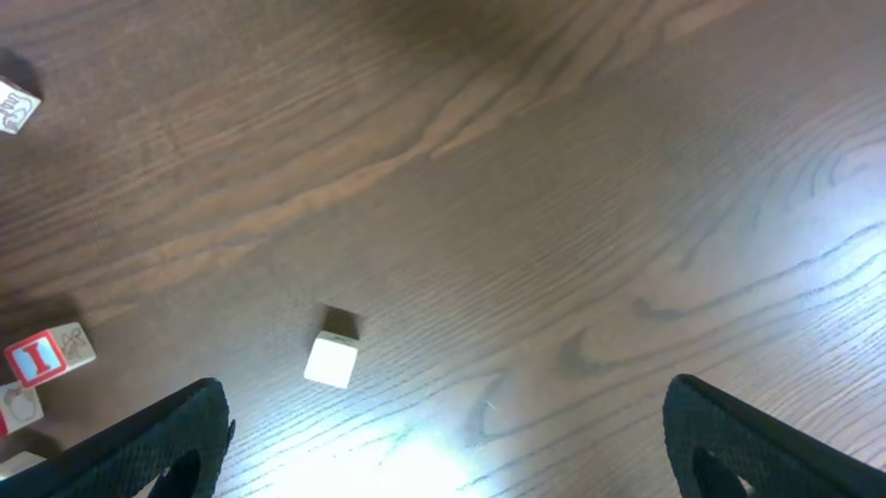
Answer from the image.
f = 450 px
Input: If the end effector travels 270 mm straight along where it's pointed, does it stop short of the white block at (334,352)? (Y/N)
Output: N
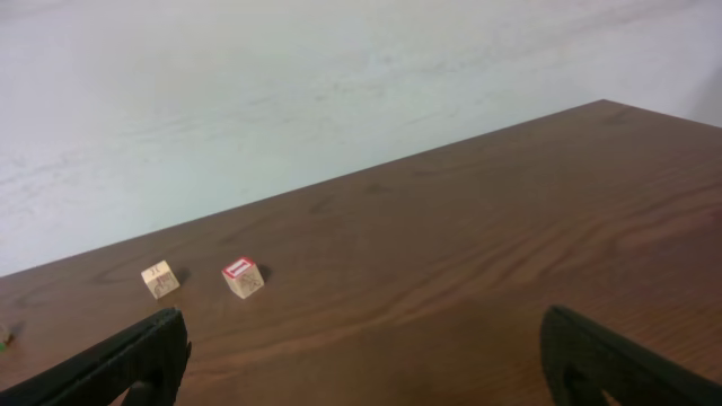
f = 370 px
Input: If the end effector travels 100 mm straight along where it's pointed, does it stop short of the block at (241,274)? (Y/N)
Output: Y
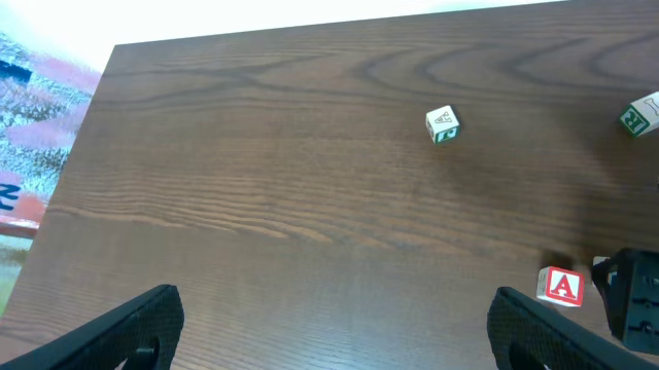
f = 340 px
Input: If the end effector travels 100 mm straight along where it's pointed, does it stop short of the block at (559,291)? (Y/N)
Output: Y
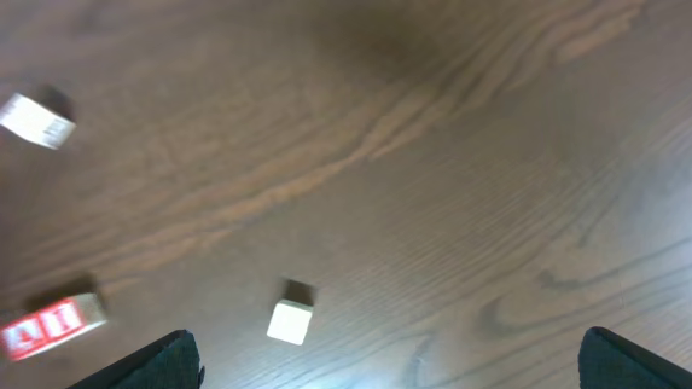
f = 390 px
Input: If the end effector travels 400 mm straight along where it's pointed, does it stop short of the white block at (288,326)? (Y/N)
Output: N
